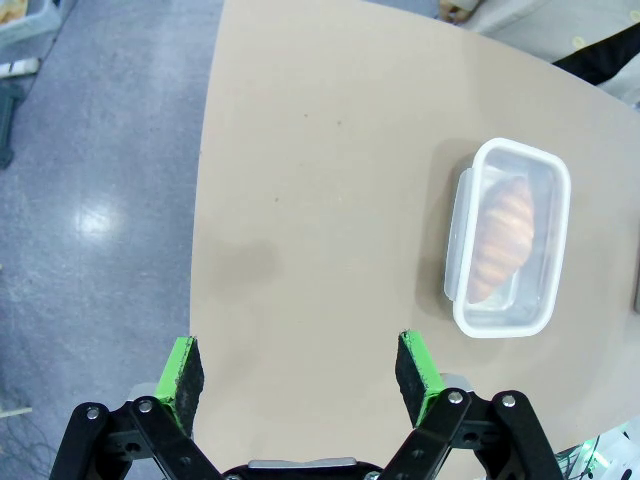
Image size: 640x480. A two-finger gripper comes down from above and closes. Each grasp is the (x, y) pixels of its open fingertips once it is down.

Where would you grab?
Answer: [[435, 237], [474, 244]]

